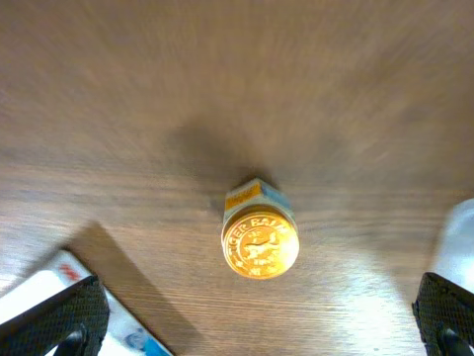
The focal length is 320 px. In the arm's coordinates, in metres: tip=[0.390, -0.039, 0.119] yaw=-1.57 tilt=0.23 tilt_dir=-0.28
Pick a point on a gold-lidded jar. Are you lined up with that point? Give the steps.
Gold-lidded jar: at (260, 237)
Where the gripper would land: (253, 207)
Gap right in the image ≈ 0.003 m
Gap up in the image ≈ -0.015 m
Image right, in the arm's axes = (cos(yaw), sin(yaw)) = (cos(-1.57), sin(-1.57)) = (0.001, -1.000)
Image up, in the arm's axes = (-sin(yaw), cos(yaw)) = (1.000, 0.001)
Move = gap right * image right + gap up * image up = 0.003 * (0.001, -1.000) + (-0.015) * (1.000, 0.001) = (-0.015, -0.003) m
New position = tip + move = (0.390, -0.039) + (-0.015, -0.003) = (0.375, -0.042) m
Length of the move = sqrt((-0.015)^2 + (-0.003)^2) = 0.015 m
Lined up (within 0.02 m)? 0.015 < 0.02, so yes
